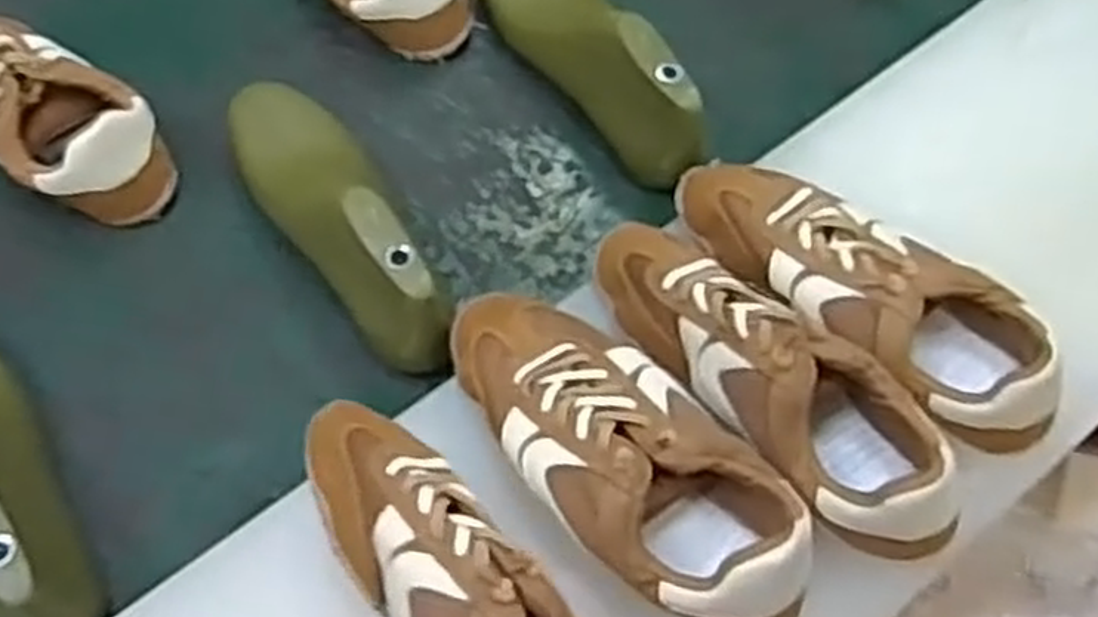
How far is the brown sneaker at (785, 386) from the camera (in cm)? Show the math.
Edge pixels: (622, 225), (950, 539)
Physical span parallel to the image plane ≈ 24.0 cm
Span in pixels = √((950 - 622)² + (539 - 225)²) = 454 px
Focal length ≈ 1120 px
Depth = focal length × physical span / span in pixels = 1120 × 24.0 / 454 = 59.2 cm
